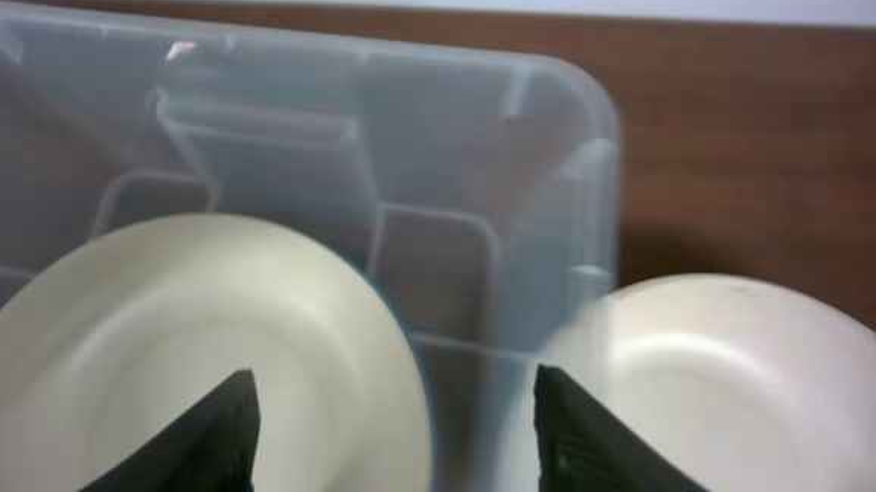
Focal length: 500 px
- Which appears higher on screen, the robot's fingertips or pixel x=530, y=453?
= the robot's fingertips
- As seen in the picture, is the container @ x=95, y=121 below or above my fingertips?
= above
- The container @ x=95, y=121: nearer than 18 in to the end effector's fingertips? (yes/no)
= yes
